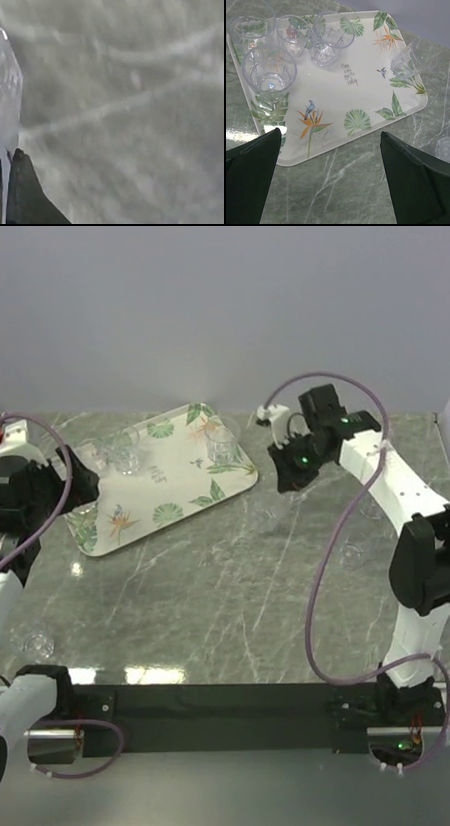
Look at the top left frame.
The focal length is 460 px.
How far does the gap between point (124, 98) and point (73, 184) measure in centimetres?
6.4

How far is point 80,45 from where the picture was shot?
0.861 feet

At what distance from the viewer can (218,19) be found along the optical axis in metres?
0.262

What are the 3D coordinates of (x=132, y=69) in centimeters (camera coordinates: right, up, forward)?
(1.1, 2.5, 26.8)

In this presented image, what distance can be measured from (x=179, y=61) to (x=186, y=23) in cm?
2.1

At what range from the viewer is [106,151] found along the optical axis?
28.3cm

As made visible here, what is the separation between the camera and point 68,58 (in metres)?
0.264

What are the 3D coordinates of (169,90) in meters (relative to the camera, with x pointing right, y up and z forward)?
(0.031, 0.013, 0.273)

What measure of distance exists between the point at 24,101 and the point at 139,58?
7.1 centimetres

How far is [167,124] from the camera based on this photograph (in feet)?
0.917

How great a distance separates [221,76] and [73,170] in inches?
4.02

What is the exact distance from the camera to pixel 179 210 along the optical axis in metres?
0.297

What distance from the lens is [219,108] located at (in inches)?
10.95

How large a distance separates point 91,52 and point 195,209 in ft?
0.387

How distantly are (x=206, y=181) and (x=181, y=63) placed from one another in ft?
0.247

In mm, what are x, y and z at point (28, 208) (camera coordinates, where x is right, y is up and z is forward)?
(-17, -20, 94)

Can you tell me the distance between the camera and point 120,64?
0.876 feet

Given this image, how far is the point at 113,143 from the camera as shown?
0.923 feet
